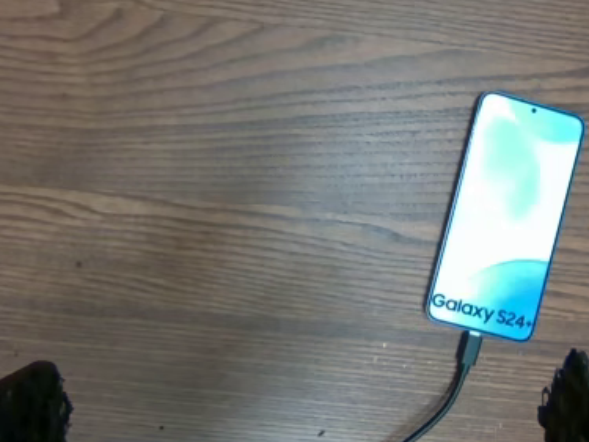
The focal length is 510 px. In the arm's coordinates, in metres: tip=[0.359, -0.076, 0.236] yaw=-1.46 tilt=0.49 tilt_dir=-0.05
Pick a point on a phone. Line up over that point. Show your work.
Phone: at (525, 139)
Going straight down, the gripper lands at: (281, 274)
Error right in the picture: about 0.161 m
Error up in the picture: about 0.091 m
Picture right, in the arm's axes = (cos(yaw), sin(yaw)) = (cos(-1.46), sin(-1.46)) = (0.111, -0.994)
Picture up, in the arm's axes = (-sin(yaw), cos(yaw)) = (0.994, 0.111)
Move = error right * picture right + error up * picture up = 0.161 * (0.111, -0.994) + 0.091 * (0.994, 0.111) = (0.108, -0.150) m
New position = tip + move = (0.359, -0.076) + (0.108, -0.150) = (0.467, -0.226) m
Distance to move = sqrt(0.108^2 + (-0.150)^2) = 0.185 m
Lined up to begin with (within 0.02 m)? 0.185 >= 0.02, so no
